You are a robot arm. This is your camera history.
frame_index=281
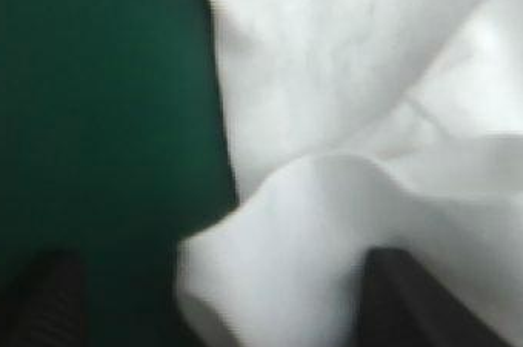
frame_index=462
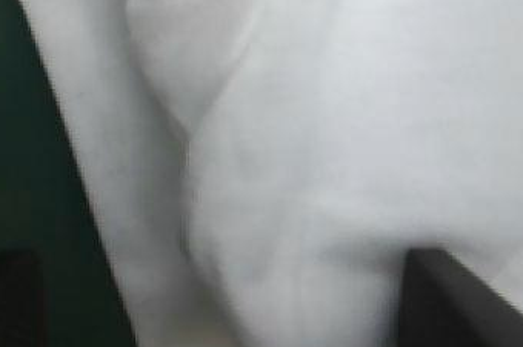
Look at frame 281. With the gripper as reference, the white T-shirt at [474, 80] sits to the right.
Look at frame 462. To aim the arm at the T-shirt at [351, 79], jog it two centimetres to the right and four centimetres up.
